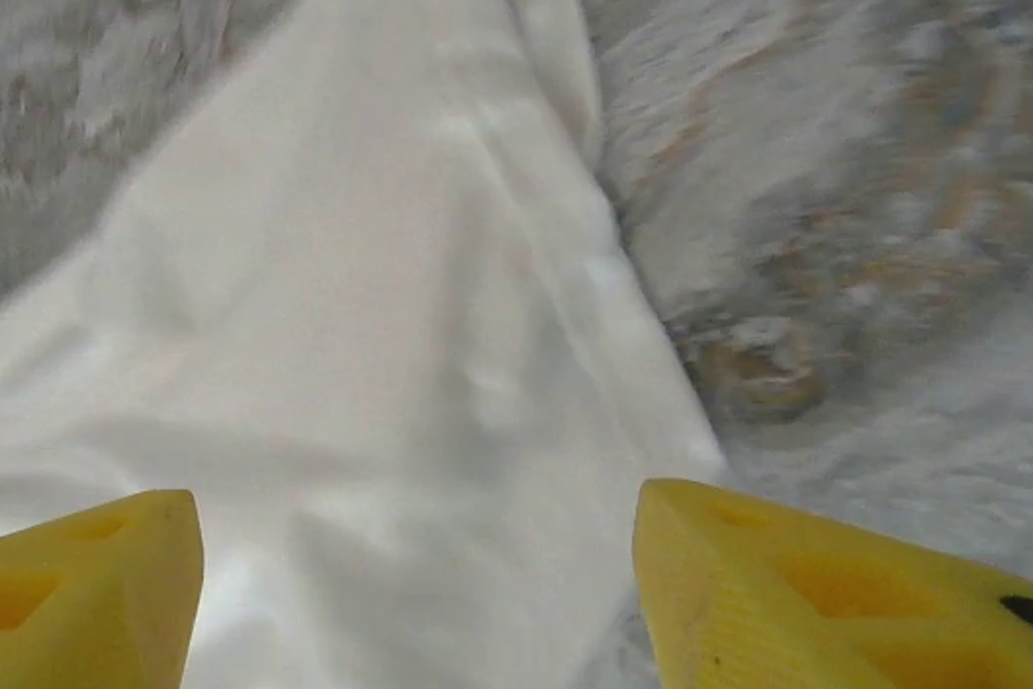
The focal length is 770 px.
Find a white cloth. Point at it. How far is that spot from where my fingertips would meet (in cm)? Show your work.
Where the fingertips would meet: at (418, 521), depth ≈ 9.3 cm
White cloth: at (353, 318), depth ≈ 21.7 cm
Forward = object depth − fingertip depth = 21.7 − 9.3 = 12.4 cm
Right of the fingertips ≈ -1.7 cm
Down from the fingertips ≈ -1.1 cm
Distance = √(forward² + right² + down²) = √(12.4² + (-1.7)² + (-1.1)²) = 12.6 cm
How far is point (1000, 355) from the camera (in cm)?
15.7
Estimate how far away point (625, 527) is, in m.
0.185
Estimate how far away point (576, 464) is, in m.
0.193
